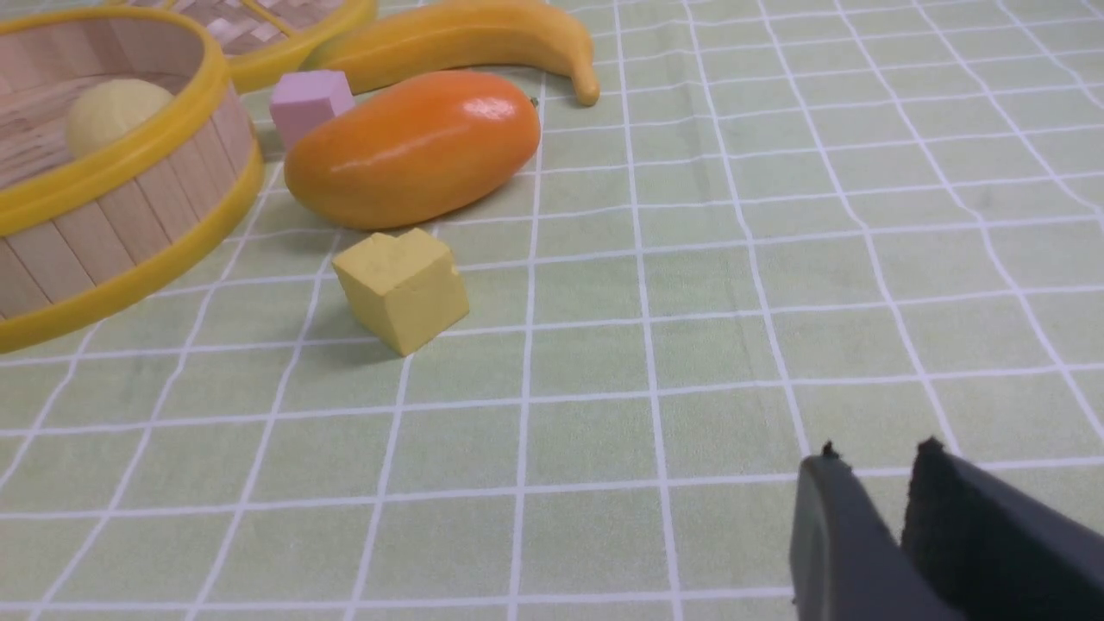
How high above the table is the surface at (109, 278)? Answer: 1.6 centimeters
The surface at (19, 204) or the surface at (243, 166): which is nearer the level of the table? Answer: the surface at (243, 166)
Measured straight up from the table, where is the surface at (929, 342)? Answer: 0.0 centimeters
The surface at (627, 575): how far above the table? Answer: 0.0 centimeters
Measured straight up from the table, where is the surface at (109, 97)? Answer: 6.4 centimeters
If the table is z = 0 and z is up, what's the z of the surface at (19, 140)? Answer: 2.6 centimeters
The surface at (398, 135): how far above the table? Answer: 4.6 centimeters
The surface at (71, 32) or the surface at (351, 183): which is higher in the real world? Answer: the surface at (71, 32)
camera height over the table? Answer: 22.6 centimeters
